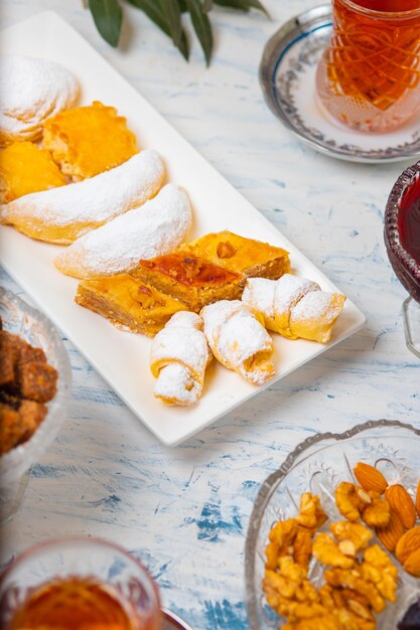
Q: The almond at (402, 504) is how far from the spot at (387, 300)? No need to be exact. Spell it out.
A: Seven inches.
Q: If you stretched a string from the baklava piece at (128, 303) straight to the rolled pastry with powdered sugar at (130, 238), how long would it be? No need to be exact. Spell it out.
A: Two inches.
Q: How far away does the baklava piece at (128, 303) sit from the point where this was shot? No need to be exact. Spell it out.
A: Thirty-three inches.
Q: What depth does the camera see the almond at (402, 504) at? No need to be exact. Spell it out.
A: Thirty-one inches.
Q: Distance from camera: which is greater, the spot at (400, 452) or the spot at (95, 112)?
A: The spot at (95, 112).
Q: From where this photo was taken, how far away is the rolled pastry with powdered sugar at (130, 238)? No need to be exact. Spell it out.
A: Thirty-five inches.
